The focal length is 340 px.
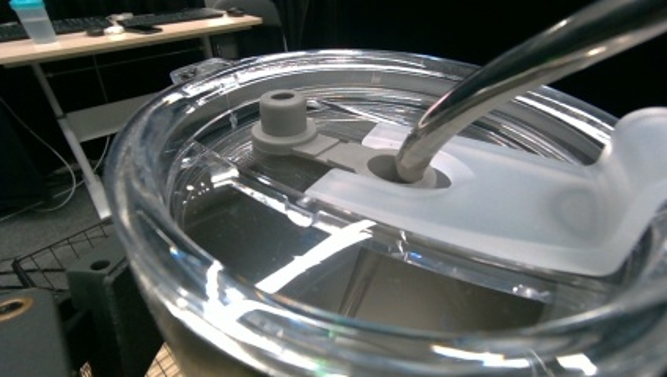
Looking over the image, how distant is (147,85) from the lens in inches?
69.02

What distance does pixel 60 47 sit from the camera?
1150 millimetres

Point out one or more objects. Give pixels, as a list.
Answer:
- clear lid (236, 259)
- metal straw (502, 71)

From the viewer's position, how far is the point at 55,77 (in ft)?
4.86

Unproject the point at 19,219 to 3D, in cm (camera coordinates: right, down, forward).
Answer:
(-137.9, 13.4, 148.9)

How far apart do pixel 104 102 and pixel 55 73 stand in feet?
0.72

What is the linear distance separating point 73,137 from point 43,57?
1.843 ft

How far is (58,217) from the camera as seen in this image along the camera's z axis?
1508mm

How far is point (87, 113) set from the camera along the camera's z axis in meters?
1.63

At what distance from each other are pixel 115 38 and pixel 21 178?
74.8 centimetres

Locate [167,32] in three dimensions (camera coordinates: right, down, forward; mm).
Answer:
(-670, -633, 1368)

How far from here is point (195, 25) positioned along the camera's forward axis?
1.47 m

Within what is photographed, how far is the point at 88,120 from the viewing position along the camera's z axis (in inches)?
64.96

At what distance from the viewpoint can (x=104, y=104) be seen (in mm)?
1666

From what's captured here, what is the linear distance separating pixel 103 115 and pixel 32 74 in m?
0.31
